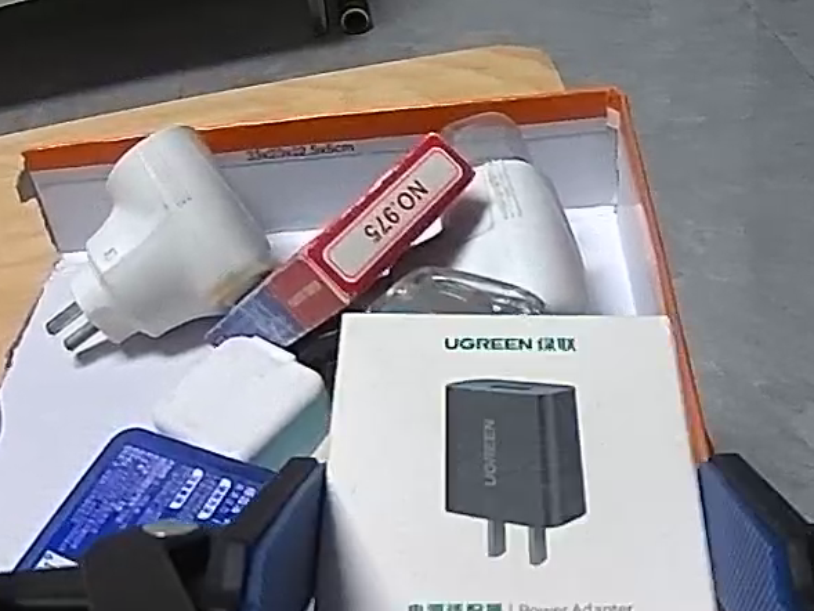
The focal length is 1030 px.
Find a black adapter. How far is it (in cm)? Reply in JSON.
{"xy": [513, 433], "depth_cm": 14.5}
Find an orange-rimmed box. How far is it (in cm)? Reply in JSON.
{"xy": [290, 170], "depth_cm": 36.4}
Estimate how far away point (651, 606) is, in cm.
12.5
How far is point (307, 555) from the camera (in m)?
0.125
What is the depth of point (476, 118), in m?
0.345
